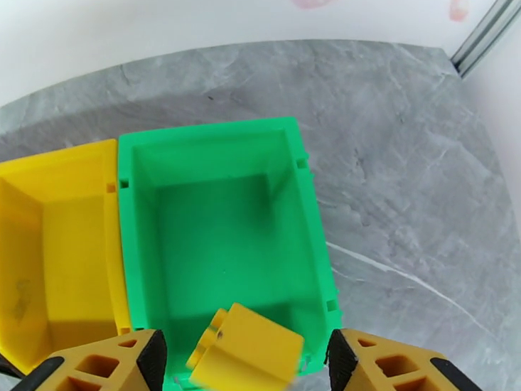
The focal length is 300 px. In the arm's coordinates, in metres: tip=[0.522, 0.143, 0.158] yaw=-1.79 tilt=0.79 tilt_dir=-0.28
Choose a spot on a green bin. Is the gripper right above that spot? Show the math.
Green bin: at (311, 212)
Going straight down, the gripper lands at: (245, 330)
Offset right in the picture ≈ 0.042 m
Offset up in the picture ≈ 0.064 m
Picture right, in the arm's axes = (cos(yaw), sin(yaw)) = (cos(-1.79), sin(-1.79)) = (-0.217, -0.976)
Picture up, in the arm's axes = (-sin(yaw), cos(yaw)) = (0.976, -0.217)
Move = offset right × picture right + offset up × picture up = 0.042 × (-0.217, -0.976) + 0.064 × (0.976, -0.217) = (0.053, -0.055) m
Target = tip + move = (0.522, 0.143) + (0.053, -0.055) = (0.575, 0.088) m
Distance to move = √(0.053² + (-0.055)²) = 0.076 m
Lined up (within 0.02 m)? 0.076 ≥ 0.02, so no
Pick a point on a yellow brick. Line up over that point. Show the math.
Yellow brick: at (247, 355)
Going straight down, the gripper lands at: (245, 330)
Offset right in the picture ≈ 0.000 m
Offset up in the picture ≈ -0.011 m
Picture right, in the arm's axes = (cos(yaw), sin(yaw)) = (cos(-1.79), sin(-1.79)) = (-0.217, -0.976)
Picture up, in the arm's axes = (-sin(yaw), cos(yaw)) = (0.976, -0.217)
Move = offset right × picture right + offset up × picture up = 0.000 × (-0.217, -0.976) + (-0.011) × (0.976, -0.217) = (-0.011, 0.002) m
Target = tip + move = (0.522, 0.143) + (-0.011, 0.002) = (0.511, 0.145) m
Distance to move = √((-0.011)² + 0.002²) = 0.011 m
Lined up before the move (within 0.02 m)? 0.011 < 0.02, so yes
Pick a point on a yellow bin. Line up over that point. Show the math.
Yellow bin: at (51, 262)
Going straight down, the gripper lands at: (245, 330)
Offset right in the picture ≈ -0.170 m
Offset up in the picture ≈ 0.030 m
Picture right, in the arm's axes = (cos(yaw), sin(yaw)) = (cos(-1.79), sin(-1.79)) = (-0.217, -0.976)
Picture up, in the arm's axes = (-sin(yaw), cos(yaw)) = (0.976, -0.217)
Move = offset right × picture right + offset up × picture up = -0.170 × (-0.217, -0.976) + 0.030 × (0.976, -0.217) = (0.066, 0.159) m
Target = tip + move = (0.522, 0.143) + (0.066, 0.159) = (0.588, 0.302) m
Distance to move = √(0.066² + 0.159²) = 0.172 m
Lined up before the move (within 0.02 m)? 0.172 ≥ 0.02, so no
